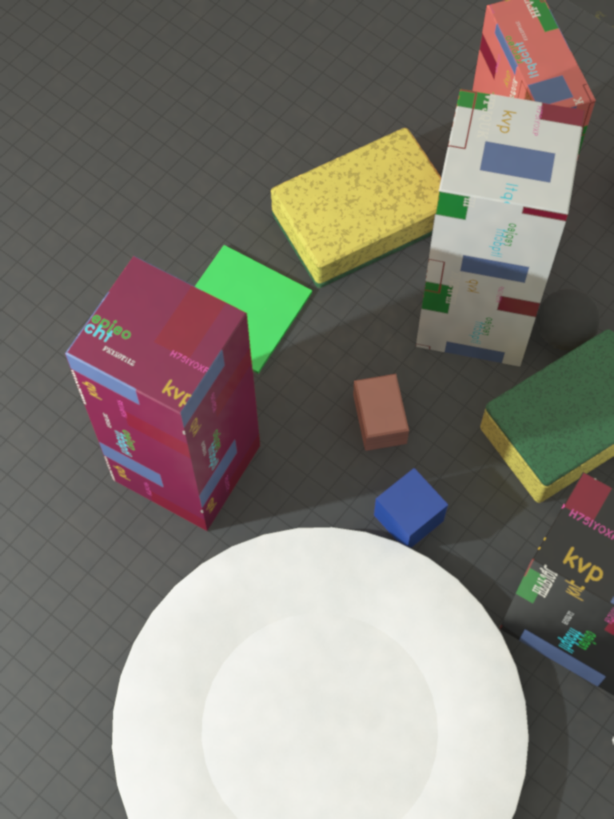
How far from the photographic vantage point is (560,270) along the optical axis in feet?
3.271

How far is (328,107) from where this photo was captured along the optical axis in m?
1.054

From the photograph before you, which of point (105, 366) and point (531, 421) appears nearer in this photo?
point (105, 366)

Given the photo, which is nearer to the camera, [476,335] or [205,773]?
[205,773]

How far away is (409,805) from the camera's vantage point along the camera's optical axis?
0.846 m

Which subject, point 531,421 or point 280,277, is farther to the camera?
point 280,277

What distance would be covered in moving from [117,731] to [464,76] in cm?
55.2

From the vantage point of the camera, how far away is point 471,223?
2.666ft

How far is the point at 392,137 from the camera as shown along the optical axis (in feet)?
3.292

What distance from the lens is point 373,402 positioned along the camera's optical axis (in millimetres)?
929

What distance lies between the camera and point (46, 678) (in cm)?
88.2

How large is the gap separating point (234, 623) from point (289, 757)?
91 millimetres

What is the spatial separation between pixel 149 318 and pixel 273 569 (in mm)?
214

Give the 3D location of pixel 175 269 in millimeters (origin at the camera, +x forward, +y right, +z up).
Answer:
(1000, -94, 101)

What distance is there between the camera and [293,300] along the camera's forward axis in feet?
3.229

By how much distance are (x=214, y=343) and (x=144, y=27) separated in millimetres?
427

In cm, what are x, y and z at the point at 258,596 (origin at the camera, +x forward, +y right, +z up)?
(89.3, -3.1, -12.0)

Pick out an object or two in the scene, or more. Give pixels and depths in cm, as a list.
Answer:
- block (410, 509): 89.1 cm
